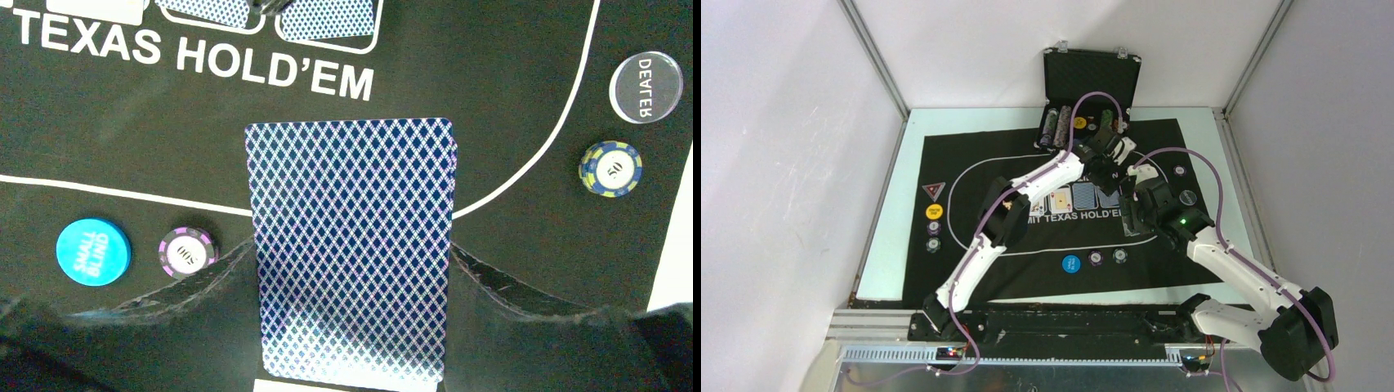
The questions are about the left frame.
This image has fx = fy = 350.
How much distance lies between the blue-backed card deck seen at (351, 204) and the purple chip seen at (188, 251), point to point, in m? Estimated: 0.187 m.
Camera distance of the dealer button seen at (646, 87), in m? Its depth is about 0.253 m.
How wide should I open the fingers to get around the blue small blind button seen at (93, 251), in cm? Best guess: 5.3 cm.
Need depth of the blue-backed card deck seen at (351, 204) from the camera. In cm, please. 10.8 cm or so.
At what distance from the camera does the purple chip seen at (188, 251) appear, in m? I'd estimate 0.251 m.
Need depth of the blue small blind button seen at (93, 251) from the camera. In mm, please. Approximately 252 mm.
